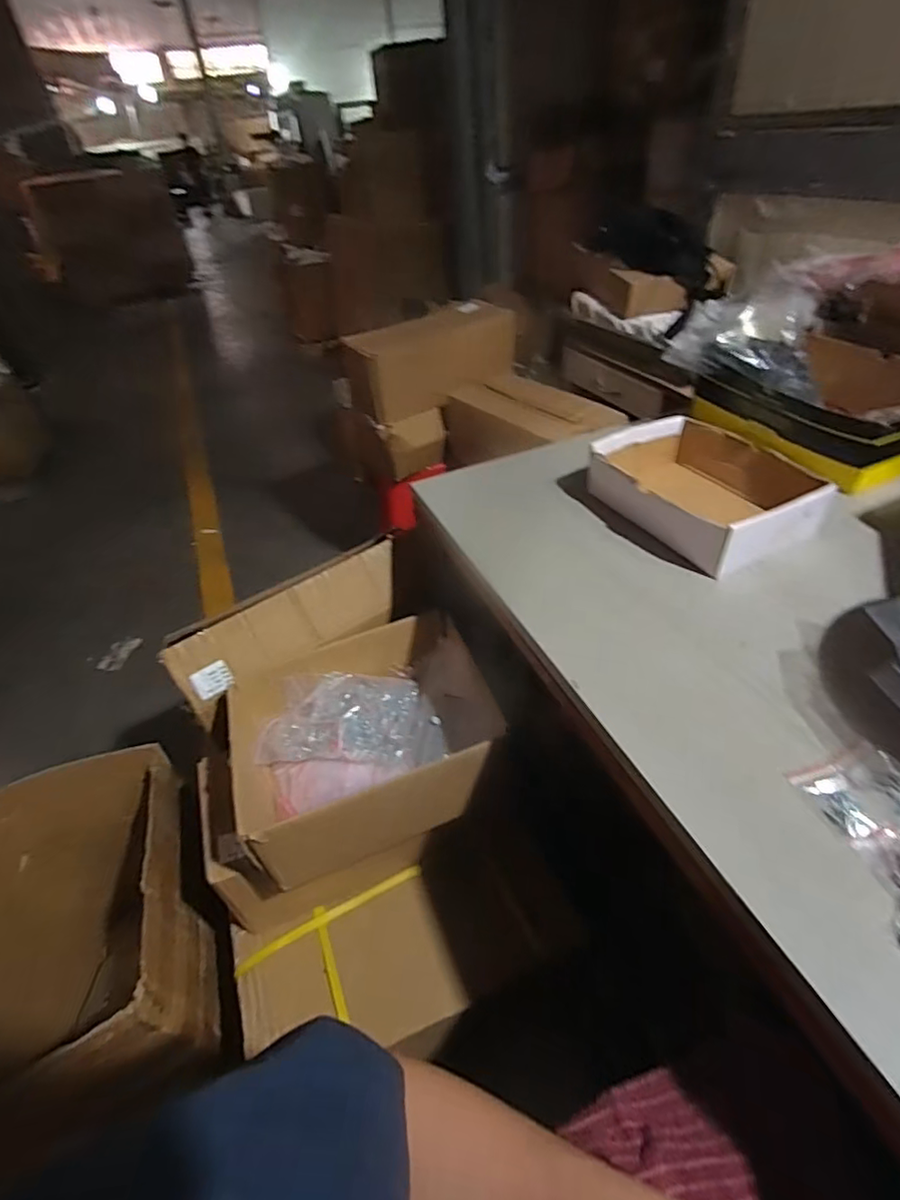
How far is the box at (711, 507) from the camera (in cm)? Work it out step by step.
Endpoints: (602, 436), (796, 544)
Actual span ≈ 27.5 cm
Span in the image = √((796 − 602)² + (544 − 436)²) = 222 px
Focal length ≈ 560 px
Depth = focal length × actual span ÷ span in the image = 560 × 27.5 ÷ 222 = 69.4 cm
